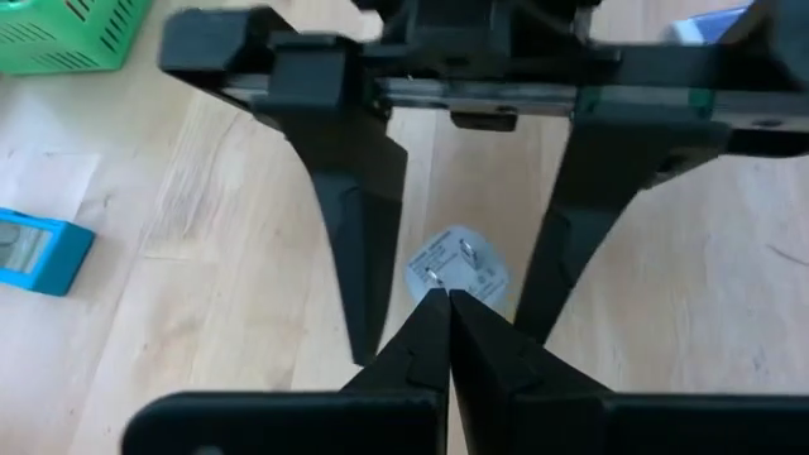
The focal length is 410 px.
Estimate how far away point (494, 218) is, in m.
0.162
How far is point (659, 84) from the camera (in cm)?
8.4
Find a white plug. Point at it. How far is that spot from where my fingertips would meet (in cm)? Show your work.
Where the fingertips would meet: at (446, 303), depth ≈ 11.0 cm
White plug: at (458, 263), depth ≈ 12.6 cm
Forward = object depth − fingertip depth = 12.6 − 11.0 = 1.6 cm
Right of the fingertips ≈ 0.5 cm
Down from the fingertips ≈ -0.9 cm
Straight-line distance = √(forward² + right² + down²) = √(1.6² + 0.5² + (-0.9)²) = 1.9 cm
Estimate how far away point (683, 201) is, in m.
0.150
